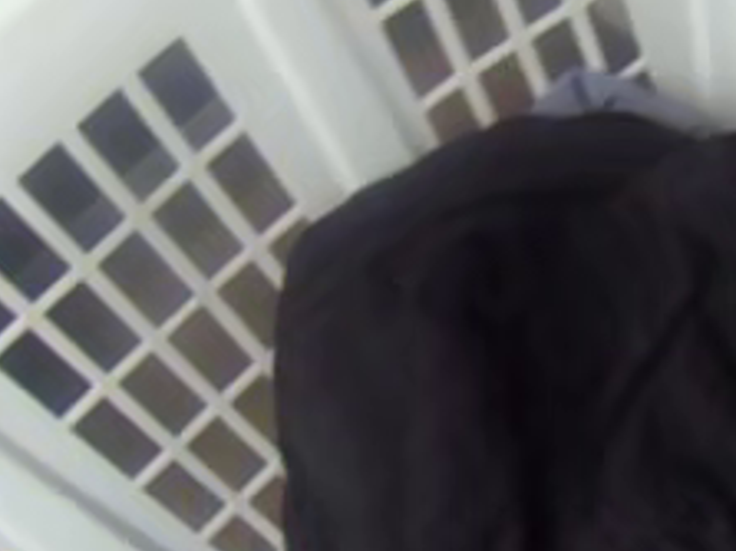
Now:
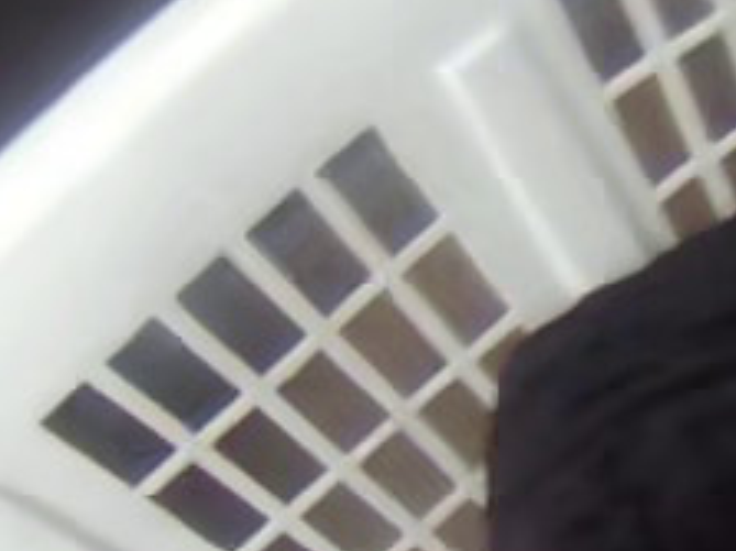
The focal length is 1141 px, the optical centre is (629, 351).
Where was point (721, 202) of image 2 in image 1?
[480, 112]
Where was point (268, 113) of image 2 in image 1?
[96, 26]
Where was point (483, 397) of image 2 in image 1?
[273, 279]
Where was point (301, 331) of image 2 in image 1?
[121, 214]
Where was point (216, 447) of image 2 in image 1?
[48, 316]
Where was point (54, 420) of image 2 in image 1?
out of view
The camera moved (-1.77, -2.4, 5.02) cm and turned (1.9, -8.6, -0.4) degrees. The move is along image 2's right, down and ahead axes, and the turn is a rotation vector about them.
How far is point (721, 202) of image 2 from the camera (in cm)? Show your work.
Same point in image 1: (480, 112)
Lens distortion: small
With the camera's turn undone = (480, 112) rotated by (-1.9, 8.6, 0.4) degrees = (654, 153)
Parallax in x = 654 - 721 = -67 px
Pixels from centre = 654 - 629 = 25 px
Depth = (focal length · move right - pixels from centre · move ahead) / parallax = (1141 · (-1.77) - 25 · 5.02) / (-67) = (-2019.57 - 125.5) / (-67) = -2145.07 / (-67) = 32.0 cm
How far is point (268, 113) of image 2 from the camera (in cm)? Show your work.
Same point in image 1: (96, 26)
Lens distortion: too large to triangulate
Depth ≈ 22.4 cm
